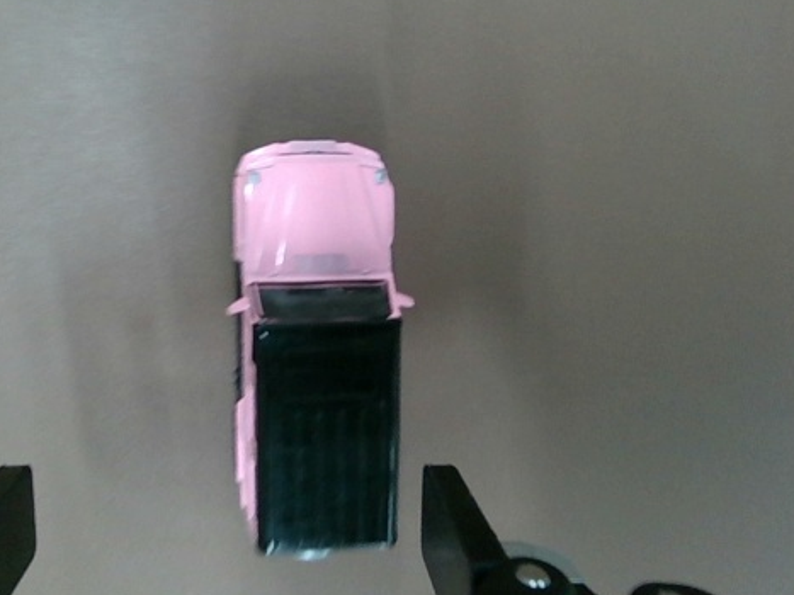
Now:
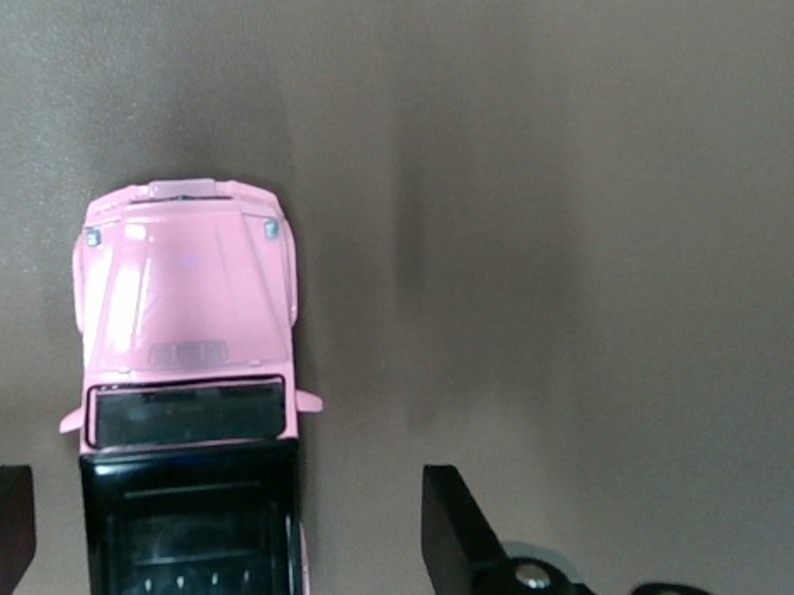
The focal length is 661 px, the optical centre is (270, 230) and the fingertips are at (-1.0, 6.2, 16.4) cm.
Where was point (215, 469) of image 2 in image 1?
[345, 337]
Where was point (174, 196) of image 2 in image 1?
[309, 151]
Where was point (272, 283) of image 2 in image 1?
[379, 215]
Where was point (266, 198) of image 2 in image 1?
[372, 155]
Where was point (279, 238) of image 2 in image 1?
[384, 184]
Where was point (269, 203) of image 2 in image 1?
[375, 158]
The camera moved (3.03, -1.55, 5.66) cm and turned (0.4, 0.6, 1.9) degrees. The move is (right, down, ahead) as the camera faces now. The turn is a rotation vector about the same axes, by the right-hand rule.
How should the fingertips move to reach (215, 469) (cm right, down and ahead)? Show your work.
Match in image 1: (345, 337)
Lens distortion: small
Without the rotation = (345, 337) rotated by (-0.4, -0.6, -1.9) degrees = (342, 339)
Disparity in y = 339 − 469 = -130 px
Pixels from centre = 339 − 230 = 109 px
Depth = (focal length × move down − pixels from centre × move ahead) / disparity = (661 × (-1.55) − 109 × 5.66) / (-130) = (-1024.55 − 616.94) / (-130) = -1641.49 / (-130) = 12.6 cm
Right of the camera = (x − centre x) × depth / focal length = (215 − 270) × 12.6 / 661 = -1.0 cm
Down from the camera = (y − centre y) × depth / focal length = (469 − 230) × 12.6 / 661 = 4.6 cm
From the fingertips = (right, down, depth) − fingertips = (-1.0, 4.6, 12.6) − (-1.0, 6.2, 16.4) = (0.0, -1.6, -3.8) cm
Between the fingers? no
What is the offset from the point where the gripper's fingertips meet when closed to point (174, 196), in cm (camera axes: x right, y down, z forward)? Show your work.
Match in image 1: (309, 151)
Lens distortion: small
Without the rotation = (309, 151) rotated by (-0.4, -0.6, -1.9) degrees = (299, 155)
Disparity in x = 299 − 174 = 125 px
Pixels from centre = 299 − 270 = 29 px
Depth = (focal length × move right − pixels from centre × move ahead) / disparity = (661 × 3.03 − 29 × 5.66) / 125 = (2002.83 − 164.14) / 125 = 1838.69 / 125 = 14.7 cm
Right of the camera = (x − centre x) × depth / focal length = (174 − 270) × 14.7 / 661 = -2.1 cm
Down from the camera = (y − centre y) × depth / focal length = (196 − 230) × 14.7 / 661 = -0.8 cm
From the fingertips = (right, down, depth) − fingertips = (-2.1, -0.8, 14.7) − (-1.0, 6.2, 16.4) = (-1.1, -7.0, -1.7) cm
Between the fingers? no
